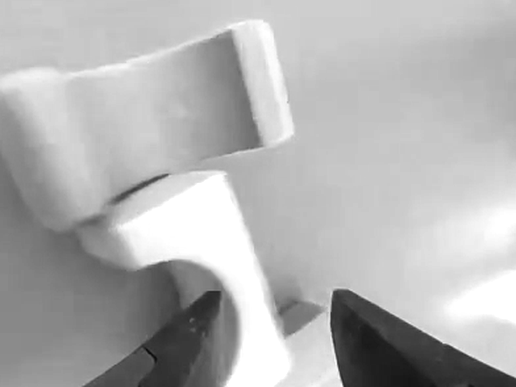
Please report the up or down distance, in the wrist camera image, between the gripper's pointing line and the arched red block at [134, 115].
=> Up 4.8 cm.
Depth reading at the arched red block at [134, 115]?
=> Around 9.7 cm.
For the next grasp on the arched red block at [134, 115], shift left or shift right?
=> Left.
